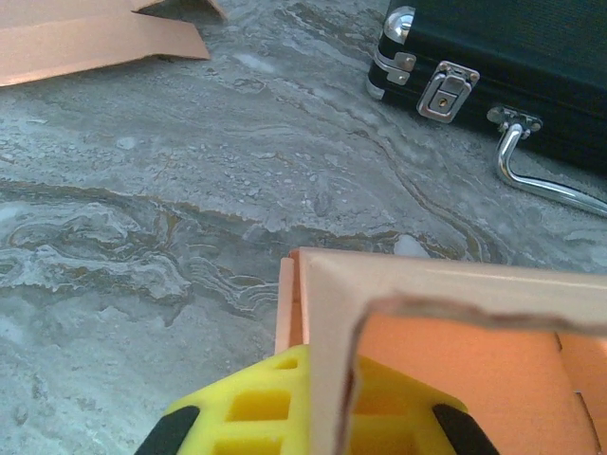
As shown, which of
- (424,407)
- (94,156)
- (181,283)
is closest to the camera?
(424,407)

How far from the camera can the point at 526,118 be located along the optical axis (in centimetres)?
24.1

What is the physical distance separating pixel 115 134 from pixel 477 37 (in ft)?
0.746

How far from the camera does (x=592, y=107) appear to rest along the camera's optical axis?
8.95 inches

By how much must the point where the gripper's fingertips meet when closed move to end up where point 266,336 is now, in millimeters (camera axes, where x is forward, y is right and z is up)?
(85, -21, -17)

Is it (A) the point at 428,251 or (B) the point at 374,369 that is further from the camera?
(A) the point at 428,251

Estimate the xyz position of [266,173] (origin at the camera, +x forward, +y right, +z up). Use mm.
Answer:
(227, -25, 33)

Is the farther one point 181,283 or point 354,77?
point 354,77

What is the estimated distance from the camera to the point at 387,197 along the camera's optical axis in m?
0.232

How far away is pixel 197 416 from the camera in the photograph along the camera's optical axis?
61 mm

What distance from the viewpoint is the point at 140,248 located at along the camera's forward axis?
0.190m

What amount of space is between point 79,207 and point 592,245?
309 mm

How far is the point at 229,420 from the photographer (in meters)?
0.061

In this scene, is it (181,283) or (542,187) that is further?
(542,187)

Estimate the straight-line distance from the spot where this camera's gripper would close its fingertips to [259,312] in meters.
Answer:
0.094

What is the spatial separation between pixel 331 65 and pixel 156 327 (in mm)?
227

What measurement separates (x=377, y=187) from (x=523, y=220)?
0.098 metres

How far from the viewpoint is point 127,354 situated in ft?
0.538

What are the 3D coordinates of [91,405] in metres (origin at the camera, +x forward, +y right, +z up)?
(0.152, -0.090, -0.073)

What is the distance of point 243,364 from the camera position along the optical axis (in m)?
0.169

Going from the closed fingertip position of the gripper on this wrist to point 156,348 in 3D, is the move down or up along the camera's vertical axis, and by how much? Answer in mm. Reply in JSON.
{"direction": "down", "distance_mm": 19}

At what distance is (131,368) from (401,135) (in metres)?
0.216

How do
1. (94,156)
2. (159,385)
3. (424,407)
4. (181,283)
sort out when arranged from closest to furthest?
(424,407) → (159,385) → (181,283) → (94,156)

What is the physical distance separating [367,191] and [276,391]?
0.175 metres

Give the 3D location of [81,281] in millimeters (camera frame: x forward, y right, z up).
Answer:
(177, -109, -25)

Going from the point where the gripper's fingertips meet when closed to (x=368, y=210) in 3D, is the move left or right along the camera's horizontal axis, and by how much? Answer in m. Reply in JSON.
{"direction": "right", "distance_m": 0.035}

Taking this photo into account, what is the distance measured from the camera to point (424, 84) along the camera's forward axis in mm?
245
